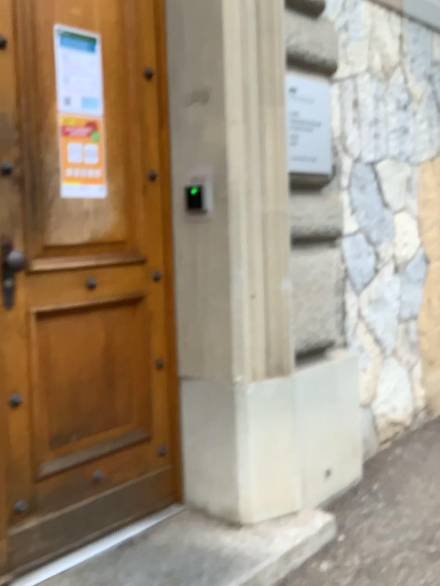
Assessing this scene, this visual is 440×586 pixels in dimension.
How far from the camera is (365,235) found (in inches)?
148

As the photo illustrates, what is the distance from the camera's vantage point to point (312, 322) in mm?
3255

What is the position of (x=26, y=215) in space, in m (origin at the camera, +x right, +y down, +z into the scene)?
(-0.65, -0.26, 2.42)

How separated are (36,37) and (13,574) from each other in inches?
70.4

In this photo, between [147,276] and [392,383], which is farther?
[392,383]

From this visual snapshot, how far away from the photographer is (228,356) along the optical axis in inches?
110

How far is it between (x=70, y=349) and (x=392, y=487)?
5.72ft

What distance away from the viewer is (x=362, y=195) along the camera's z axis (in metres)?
3.72

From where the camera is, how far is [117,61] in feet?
8.94

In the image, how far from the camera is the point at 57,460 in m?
2.56

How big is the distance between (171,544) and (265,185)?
138 centimetres

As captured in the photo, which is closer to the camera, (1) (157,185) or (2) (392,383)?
(1) (157,185)

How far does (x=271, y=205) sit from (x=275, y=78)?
51 cm

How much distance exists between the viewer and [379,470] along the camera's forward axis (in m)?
3.68

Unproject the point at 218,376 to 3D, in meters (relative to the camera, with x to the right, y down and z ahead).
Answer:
(-0.01, 0.32, 2.85)

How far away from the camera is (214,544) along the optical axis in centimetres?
272

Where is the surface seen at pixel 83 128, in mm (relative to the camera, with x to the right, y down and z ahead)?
(-499, -604, 2606)

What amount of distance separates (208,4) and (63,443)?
1719mm

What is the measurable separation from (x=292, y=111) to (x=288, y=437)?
135cm

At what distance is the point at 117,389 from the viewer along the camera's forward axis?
279cm
